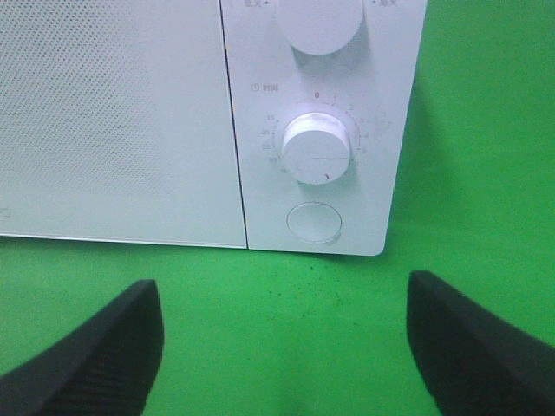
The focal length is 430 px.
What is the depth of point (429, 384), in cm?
10.7
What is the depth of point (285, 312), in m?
0.279
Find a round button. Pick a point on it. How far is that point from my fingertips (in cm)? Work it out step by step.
Where the fingertips would meet: pixel (295, 338), depth ≈ 11.6 cm
Round button: pixel (314, 222), depth ≈ 28.1 cm
Forward = object depth − fingertip depth = 28.1 − 11.6 = 16.5 cm
Right of the fingertips ≈ 1.9 cm
Down from the fingertips ≈ -1.9 cm
Distance = √(forward² + right² + down²) = √(16.5² + 1.9² + (-1.9)²) = 16.7 cm
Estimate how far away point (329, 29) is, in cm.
18.8
